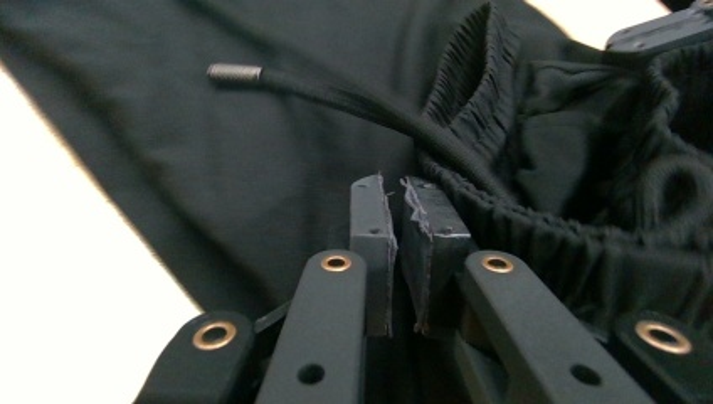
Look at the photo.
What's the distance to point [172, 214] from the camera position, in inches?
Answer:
It's about 4.6 inches away.
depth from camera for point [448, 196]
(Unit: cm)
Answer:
11.0 centimetres.
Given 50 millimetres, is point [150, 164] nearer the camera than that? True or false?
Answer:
false
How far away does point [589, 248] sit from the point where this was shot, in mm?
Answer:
I'd estimate 92 millimetres.
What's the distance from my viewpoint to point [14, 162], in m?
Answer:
0.110 metres, roughly.
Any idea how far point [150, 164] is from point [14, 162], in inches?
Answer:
Around 1.5 inches.
